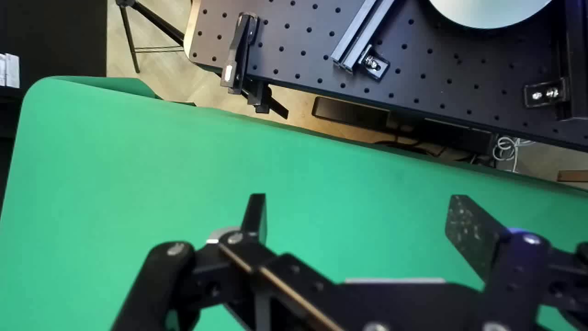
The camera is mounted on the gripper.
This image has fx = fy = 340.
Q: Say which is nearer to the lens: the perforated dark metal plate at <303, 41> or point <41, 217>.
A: Out of the perforated dark metal plate at <303, 41> and point <41, 217>, closest to the camera is the perforated dark metal plate at <303, 41>.
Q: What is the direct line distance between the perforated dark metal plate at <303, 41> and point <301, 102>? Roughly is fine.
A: Taking depth into account, the perforated dark metal plate at <303, 41> and point <301, 102> are 91 cm apart.
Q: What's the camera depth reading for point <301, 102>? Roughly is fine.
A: The camera depth at point <301, 102> is 136 cm.
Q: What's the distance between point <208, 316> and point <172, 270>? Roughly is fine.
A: The direct distance between point <208, 316> and point <172, 270> works out to 46 cm.
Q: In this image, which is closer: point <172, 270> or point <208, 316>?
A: Between point <172, 270> and point <208, 316>, the lens is nearest to point <172, 270>.
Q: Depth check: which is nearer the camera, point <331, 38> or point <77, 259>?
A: In the depth comparison of point <331, 38> and point <77, 259>, the closer one is point <331, 38>.
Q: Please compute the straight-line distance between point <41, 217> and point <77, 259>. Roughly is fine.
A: As the crow flies, point <41, 217> to point <77, 259> is 10 cm.
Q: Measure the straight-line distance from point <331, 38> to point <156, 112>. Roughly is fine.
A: In the real scene, point <331, 38> and point <156, 112> are separated by 28 cm, point to point.
